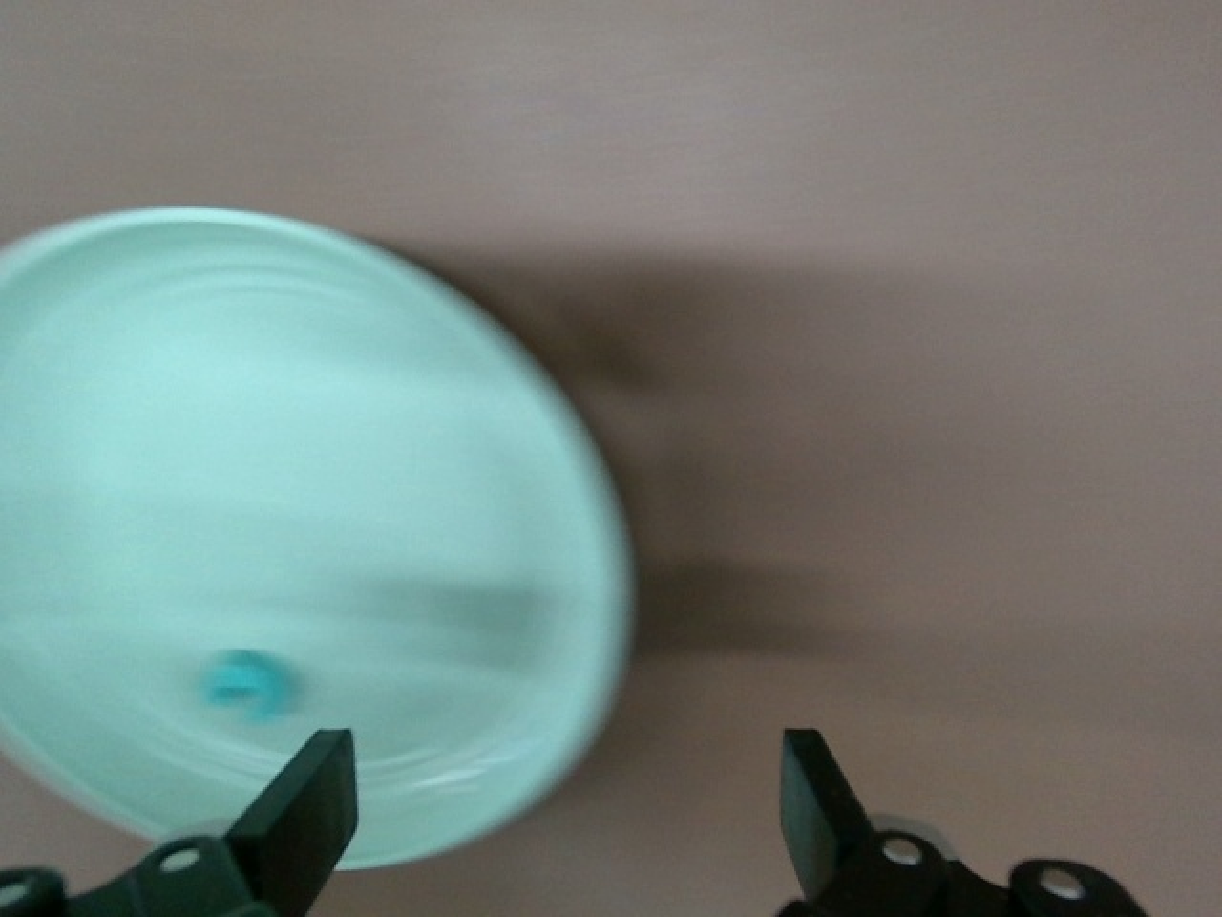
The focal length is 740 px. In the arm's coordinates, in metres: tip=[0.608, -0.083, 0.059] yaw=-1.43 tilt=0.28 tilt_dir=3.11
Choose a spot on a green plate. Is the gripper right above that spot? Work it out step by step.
Green plate: at (302, 497)
Spot straight below the gripper: (586, 637)
Offset right in the picture ~ -0.082 m
Offset up in the picture ~ 0.035 m
Picture right, in the arm's axes = (cos(yaw), sin(yaw)) = (cos(-1.43), sin(-1.43)) = (0.140, -0.990)
Picture up, in the arm's axes = (-sin(yaw), cos(yaw)) = (0.990, 0.140)
Move = offset right * picture right + offset up * picture up = -0.082 * (0.140, -0.990) + 0.035 * (0.990, 0.140) = (0.023, 0.086) m
Goal = tip + move = (0.608, -0.083) + (0.023, 0.086) = (0.631, 0.003) m
Length of the move = sqrt(0.023**2 + 0.086**2) = 0.089 m
Lined up (within 0.02 m)? 0.089 >= 0.02, so no
